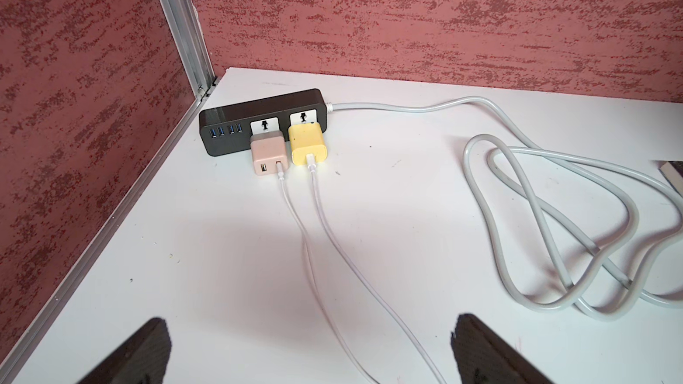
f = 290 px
Q1. How broad is the pink charger (millimeters)? Answer in JSON.
A1. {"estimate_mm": 39}

Q2. Point to the yellow charger, then give the depth in millimeters. Answer in JSON.
A2. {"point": [307, 145], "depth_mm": 347}

